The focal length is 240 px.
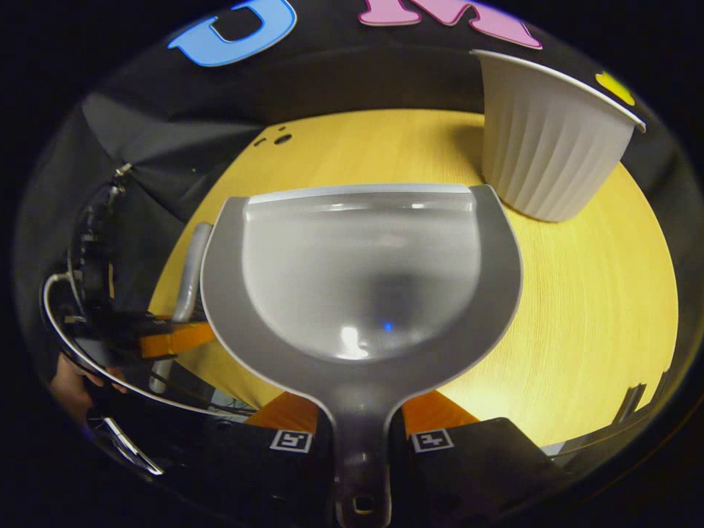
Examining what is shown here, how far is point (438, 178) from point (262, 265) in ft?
0.988

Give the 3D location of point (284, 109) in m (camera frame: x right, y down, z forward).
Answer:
(-0.203, -0.519, 0.526)

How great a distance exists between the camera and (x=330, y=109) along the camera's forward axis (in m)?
0.523

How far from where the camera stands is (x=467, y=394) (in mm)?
175

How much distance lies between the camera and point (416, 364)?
0.374 feet

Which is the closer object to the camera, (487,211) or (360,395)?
(360,395)

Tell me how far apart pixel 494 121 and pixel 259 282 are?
0.298 meters

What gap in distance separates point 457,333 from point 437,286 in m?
0.036

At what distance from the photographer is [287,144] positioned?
0.507 meters

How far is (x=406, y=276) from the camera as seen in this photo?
0.143m

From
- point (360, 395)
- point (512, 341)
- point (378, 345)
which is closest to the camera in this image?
point (360, 395)

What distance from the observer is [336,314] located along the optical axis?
141mm

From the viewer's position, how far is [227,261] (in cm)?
14.6

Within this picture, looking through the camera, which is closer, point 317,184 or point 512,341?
point 512,341

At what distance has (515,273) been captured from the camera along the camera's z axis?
0.108 metres

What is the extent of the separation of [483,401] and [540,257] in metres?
0.198

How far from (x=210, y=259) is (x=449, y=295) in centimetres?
15.7

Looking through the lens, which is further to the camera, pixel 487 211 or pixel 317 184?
pixel 317 184

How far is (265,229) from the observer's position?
16.5 cm

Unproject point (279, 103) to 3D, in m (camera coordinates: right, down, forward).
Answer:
(-0.212, -0.524, 0.495)

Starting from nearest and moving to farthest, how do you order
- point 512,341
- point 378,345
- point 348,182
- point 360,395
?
point 360,395 < point 378,345 < point 512,341 < point 348,182

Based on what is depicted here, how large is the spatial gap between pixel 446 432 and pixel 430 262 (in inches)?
4.39

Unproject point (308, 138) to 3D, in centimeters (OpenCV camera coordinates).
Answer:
(-10.9, -35.4, 49.5)
